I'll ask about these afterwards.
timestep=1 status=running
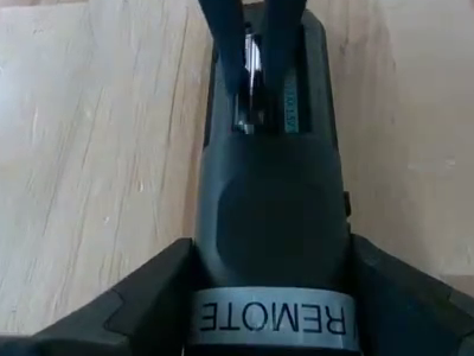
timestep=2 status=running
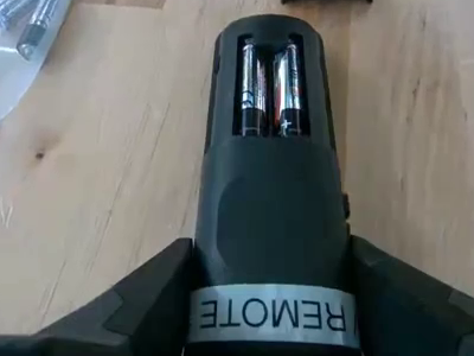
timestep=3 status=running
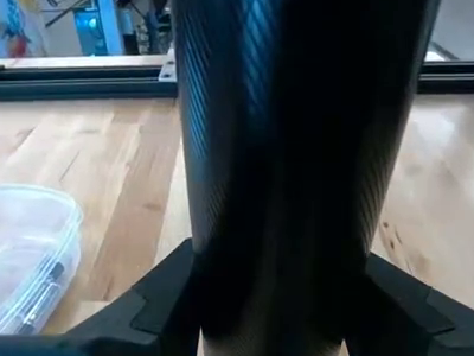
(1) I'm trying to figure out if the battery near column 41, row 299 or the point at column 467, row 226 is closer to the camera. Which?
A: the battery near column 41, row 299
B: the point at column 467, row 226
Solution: A: the battery near column 41, row 299
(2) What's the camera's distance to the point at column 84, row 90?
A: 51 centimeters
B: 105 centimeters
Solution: A: 51 centimeters
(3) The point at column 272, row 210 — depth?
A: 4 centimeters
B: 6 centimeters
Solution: B: 6 centimeters
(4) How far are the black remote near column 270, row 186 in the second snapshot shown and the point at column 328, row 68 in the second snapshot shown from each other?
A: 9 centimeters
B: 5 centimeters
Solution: A: 9 centimeters
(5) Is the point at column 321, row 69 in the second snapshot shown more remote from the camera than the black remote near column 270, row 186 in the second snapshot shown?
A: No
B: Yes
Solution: B: Yes
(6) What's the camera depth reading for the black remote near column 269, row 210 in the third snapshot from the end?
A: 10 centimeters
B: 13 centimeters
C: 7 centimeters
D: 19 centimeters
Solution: A: 10 centimeters
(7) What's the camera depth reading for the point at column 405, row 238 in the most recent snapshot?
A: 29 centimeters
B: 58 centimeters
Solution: A: 29 centimeters
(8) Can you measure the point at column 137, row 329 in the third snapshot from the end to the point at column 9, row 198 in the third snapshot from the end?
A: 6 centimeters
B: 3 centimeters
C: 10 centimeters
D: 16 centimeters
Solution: C: 10 centimeters
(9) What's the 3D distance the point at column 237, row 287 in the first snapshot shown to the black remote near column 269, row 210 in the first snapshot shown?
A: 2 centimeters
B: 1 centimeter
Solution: A: 2 centimeters
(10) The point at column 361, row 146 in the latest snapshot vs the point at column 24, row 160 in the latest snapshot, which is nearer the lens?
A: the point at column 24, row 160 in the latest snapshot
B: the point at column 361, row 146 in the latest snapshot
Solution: B: the point at column 361, row 146 in the latest snapshot
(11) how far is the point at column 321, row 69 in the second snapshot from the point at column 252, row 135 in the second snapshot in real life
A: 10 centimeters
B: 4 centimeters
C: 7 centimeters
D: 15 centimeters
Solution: B: 4 centimeters
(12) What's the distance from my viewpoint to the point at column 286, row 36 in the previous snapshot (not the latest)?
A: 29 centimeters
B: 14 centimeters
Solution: B: 14 centimeters
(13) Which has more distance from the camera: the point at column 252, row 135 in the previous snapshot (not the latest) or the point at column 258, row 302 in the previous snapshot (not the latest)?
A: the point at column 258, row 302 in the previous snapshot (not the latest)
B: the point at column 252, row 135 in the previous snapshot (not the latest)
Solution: B: the point at column 252, row 135 in the previous snapshot (not the latest)
